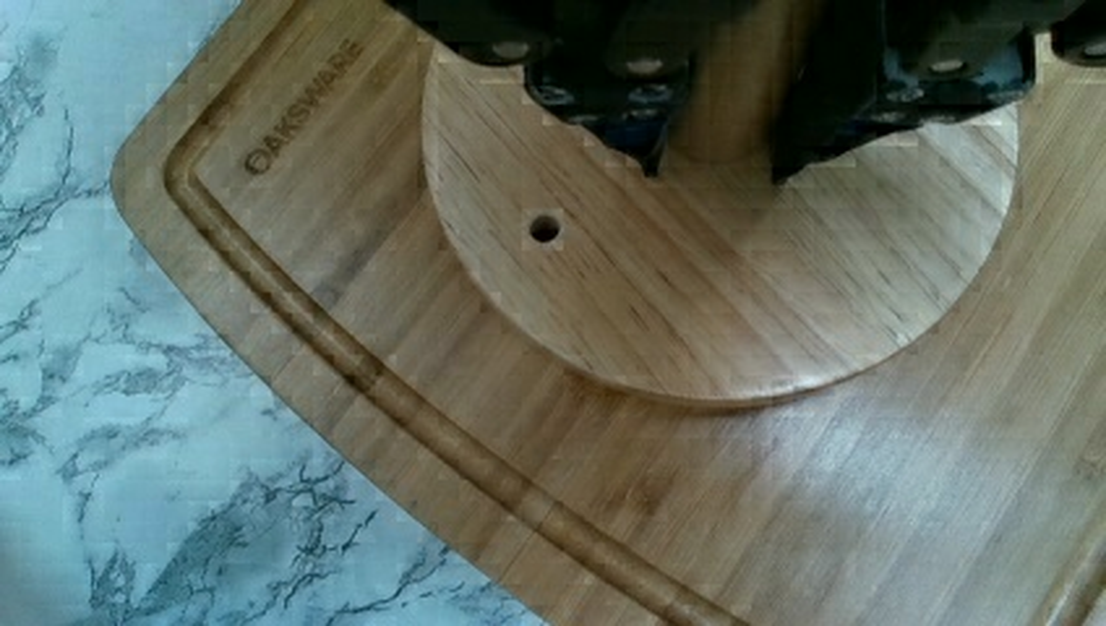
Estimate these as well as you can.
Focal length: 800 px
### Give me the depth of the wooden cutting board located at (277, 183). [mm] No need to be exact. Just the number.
233

